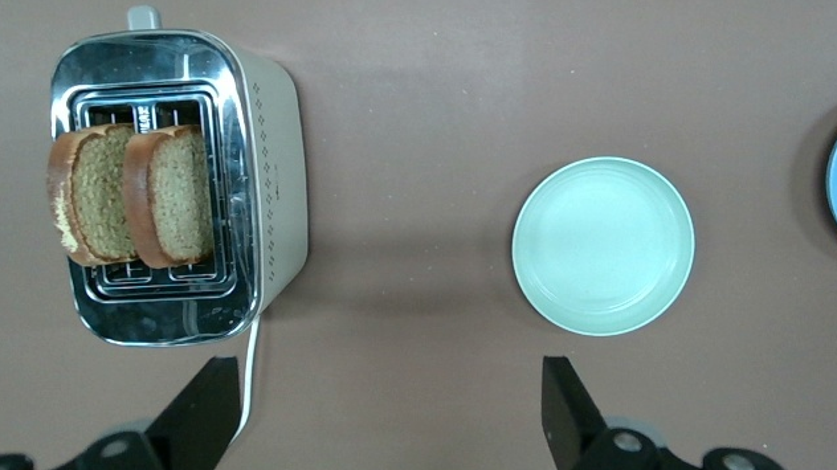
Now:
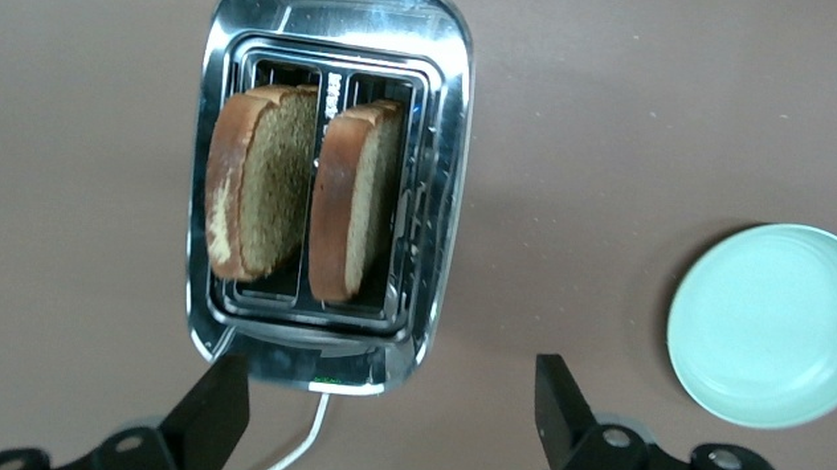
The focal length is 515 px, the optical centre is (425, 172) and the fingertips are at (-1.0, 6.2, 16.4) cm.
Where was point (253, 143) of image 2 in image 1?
[79, 163]
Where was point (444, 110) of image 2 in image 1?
[224, 116]
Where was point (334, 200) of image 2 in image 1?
[135, 190]
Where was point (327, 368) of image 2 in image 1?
[185, 325]
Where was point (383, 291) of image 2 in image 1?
[213, 258]
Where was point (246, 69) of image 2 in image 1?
[82, 115]
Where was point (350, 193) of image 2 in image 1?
[148, 184]
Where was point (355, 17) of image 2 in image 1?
[148, 64]
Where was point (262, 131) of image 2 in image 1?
[89, 154]
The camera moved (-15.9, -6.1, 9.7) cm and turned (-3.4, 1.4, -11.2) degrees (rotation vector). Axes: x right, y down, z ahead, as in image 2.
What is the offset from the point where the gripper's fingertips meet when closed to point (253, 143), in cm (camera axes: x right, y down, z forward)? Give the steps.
Match in image 1: (79, 163)
Lens distortion: small
Without the rotation = (79, 163) rotated by (3.4, -1.4, 11.2) degrees = (70, 62)
Parallax in x = 70 - 253 = -183 px
Pixels from centre = 70 - 425 = -355 px
Depth = (focal length * move right - pixels from centre * move ahead) / parallax = (515 * (-15.9) - (-355) * 9.7) / (-183) = (-8188.5 - (-3443.5)) / (-183) = -4745 / (-183) = 25.9 cm
Right of the camera = (x - centre x) * depth / focal length = (253 - 425) * 25.9 / 515 = -8.7 cm
Down from the camera = (y - centre y) * depth / focal length = (143 - 172) * 25.9 / 515 = -1.5 cm
From the fingertips = (right, down, depth) - fingertips = (-8.7, -1.5, 25.9) - (-1.0, 6.2, 16.4) = (-7.7, -7.7, 9.5) cm
Between the fingers? no
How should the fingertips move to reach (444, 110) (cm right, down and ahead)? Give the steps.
Match in image 1: (224, 116)
Lens distortion: small
Without the rotation = (224, 116) rotated by (3.4, -1.4, 11.2) degrees = (225, 44)
Parallax in x = 225 - 444 = -219 px
Pixels from centre = 225 - 425 = -200 px
Depth = (focal length * move right - pixels from centre * move ahead) / parallax = (515 * (-15.9) - (-200) * 9.7) / (-219) = (-8188.5 - (-1940)) / (-219) = -6248.5 / (-219) = 28.5 cm
Right of the camera = (x - centre x) * depth / focal length = (444 - 425) * 28.5 / 515 = 1.1 cm
Down from the camera = (y - centre y) * depth / focal length = (110 - 172) * 28.5 / 515 = -3.4 cm
From the fingertips = (right, down, depth) - fingertips = (1.1, -3.4, 28.5) - (-1.0, 6.2, 16.4) = (2.1, -9.6, 12.1) cm
Between the fingers? no
